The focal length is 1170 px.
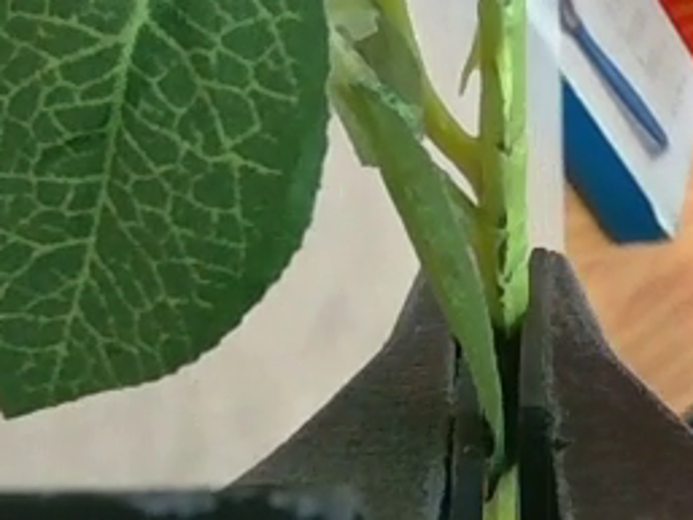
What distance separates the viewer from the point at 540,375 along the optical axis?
0.331 feet

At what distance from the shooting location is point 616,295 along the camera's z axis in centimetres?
56.0

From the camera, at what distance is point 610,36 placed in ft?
1.775

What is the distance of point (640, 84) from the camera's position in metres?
0.554

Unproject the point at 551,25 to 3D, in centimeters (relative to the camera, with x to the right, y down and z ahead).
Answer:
(9.0, -10.3, 49.9)

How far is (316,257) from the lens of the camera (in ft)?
1.374

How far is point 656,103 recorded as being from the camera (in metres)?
0.563

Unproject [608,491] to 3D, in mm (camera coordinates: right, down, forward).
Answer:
(17, 15, 77)

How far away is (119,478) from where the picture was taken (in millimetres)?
348

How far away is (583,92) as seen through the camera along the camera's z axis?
20.16 inches

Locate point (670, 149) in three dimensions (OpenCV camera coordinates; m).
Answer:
(0.161, -0.055, 0.563)

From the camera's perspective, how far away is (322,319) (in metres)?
0.415

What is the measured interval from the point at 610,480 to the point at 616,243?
504 millimetres
